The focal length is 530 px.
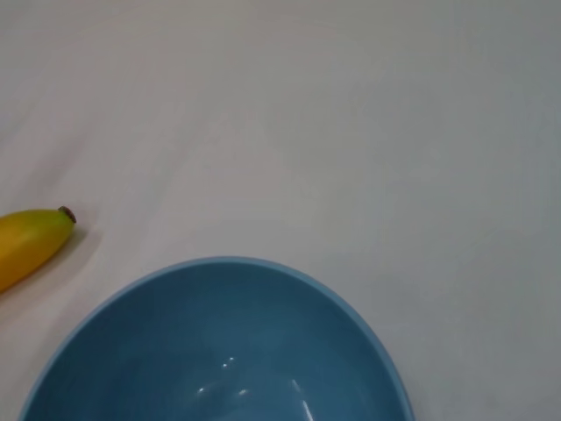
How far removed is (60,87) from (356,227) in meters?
0.28

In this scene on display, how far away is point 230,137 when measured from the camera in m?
0.36

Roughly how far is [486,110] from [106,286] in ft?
0.82

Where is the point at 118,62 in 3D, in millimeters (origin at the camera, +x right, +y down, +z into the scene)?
(-135, -120, 431)

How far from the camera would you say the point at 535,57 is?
329mm

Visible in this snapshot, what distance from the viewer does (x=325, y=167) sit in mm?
326

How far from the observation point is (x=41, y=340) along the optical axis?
314 millimetres

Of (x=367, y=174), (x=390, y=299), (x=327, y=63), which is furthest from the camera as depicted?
(x=327, y=63)

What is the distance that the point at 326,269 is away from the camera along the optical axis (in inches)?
11.46

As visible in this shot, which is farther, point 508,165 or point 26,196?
point 26,196

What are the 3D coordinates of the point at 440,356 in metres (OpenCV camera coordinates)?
(0.073, 0.069, 0.253)

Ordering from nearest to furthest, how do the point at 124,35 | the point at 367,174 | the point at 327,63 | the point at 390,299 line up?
the point at 390,299, the point at 367,174, the point at 327,63, the point at 124,35

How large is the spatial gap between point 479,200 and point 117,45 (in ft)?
1.04

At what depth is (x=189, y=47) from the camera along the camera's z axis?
1.372ft

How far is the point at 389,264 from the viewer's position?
283 millimetres

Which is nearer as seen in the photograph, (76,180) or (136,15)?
(76,180)

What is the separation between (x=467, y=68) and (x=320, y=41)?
0.11m

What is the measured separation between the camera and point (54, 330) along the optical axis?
316mm

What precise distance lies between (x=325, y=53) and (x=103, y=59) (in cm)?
18.8

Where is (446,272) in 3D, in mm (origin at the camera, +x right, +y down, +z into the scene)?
(82, 31, 274)

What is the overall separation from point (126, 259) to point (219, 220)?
2.45 inches

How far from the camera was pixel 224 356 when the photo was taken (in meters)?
0.25
